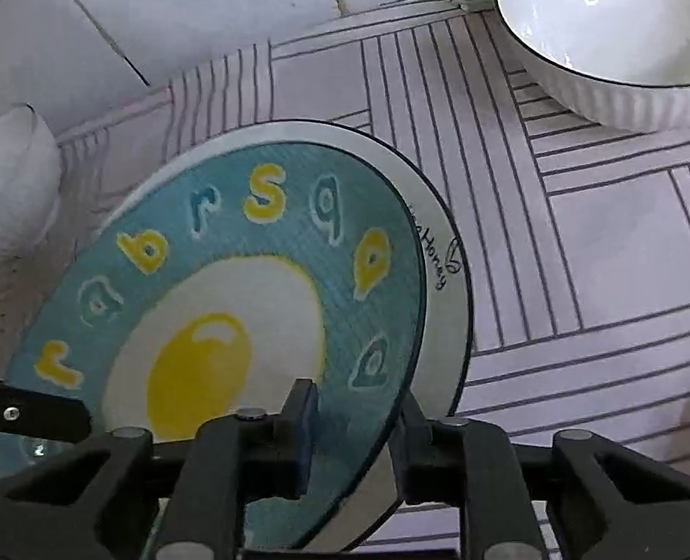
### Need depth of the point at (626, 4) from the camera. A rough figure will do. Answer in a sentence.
The distance from the camera to the point at (626, 4) is 209mm.

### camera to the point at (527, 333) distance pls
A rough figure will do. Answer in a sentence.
The point at (527, 333) appears at a camera distance of 191mm.

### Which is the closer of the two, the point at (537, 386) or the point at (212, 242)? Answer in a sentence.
Between the point at (537, 386) and the point at (212, 242), the one closer to the camera is the point at (537, 386).

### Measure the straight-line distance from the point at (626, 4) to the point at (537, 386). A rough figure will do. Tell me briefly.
Straight-line distance, the point at (626, 4) to the point at (537, 386): 175mm.

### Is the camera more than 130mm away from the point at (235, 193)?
yes

